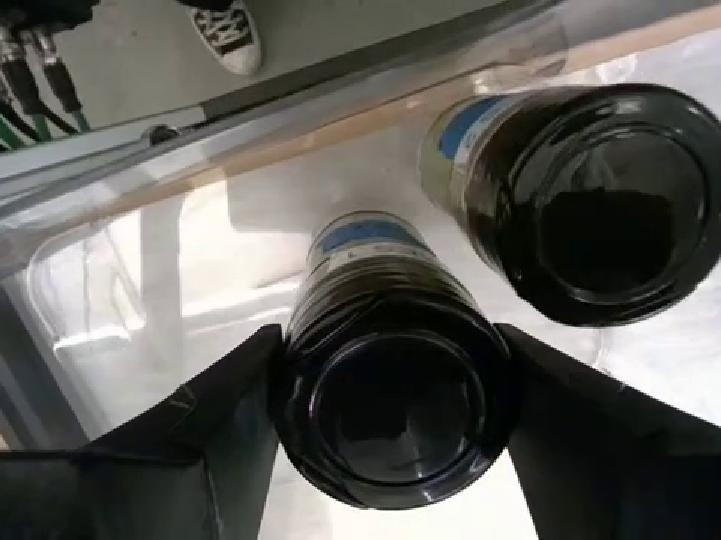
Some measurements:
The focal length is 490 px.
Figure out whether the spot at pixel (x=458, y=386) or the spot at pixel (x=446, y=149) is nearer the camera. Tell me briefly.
The spot at pixel (x=458, y=386).

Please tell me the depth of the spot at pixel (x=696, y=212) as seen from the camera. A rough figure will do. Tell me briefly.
I'd say 9cm.

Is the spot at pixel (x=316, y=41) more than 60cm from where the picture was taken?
yep

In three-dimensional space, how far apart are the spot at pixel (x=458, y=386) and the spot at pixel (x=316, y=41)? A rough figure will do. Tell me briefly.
I get 105cm.

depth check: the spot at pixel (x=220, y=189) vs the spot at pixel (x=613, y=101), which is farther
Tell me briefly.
I think the spot at pixel (x=220, y=189).

